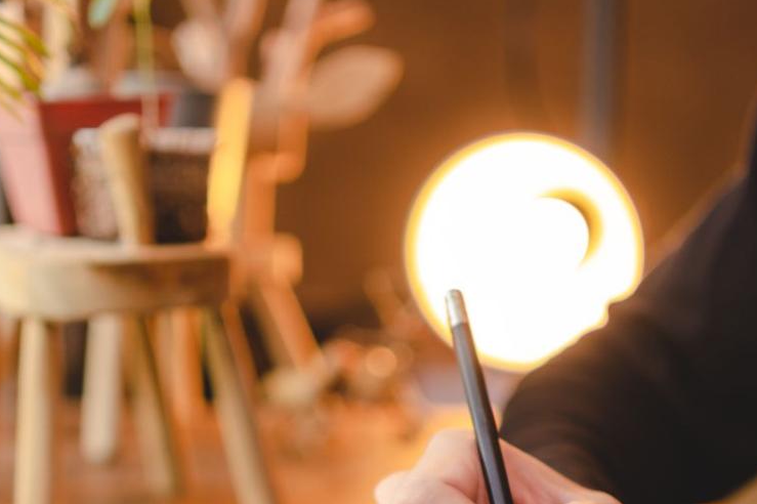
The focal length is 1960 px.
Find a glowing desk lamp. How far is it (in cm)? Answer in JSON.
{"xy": [523, 245], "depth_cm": 118.2}
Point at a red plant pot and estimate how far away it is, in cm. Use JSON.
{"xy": [46, 155], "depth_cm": 89.2}
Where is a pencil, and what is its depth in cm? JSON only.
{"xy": [499, 497], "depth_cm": 65.5}
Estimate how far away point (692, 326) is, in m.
0.901
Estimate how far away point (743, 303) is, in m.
0.904
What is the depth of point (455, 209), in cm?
118.1
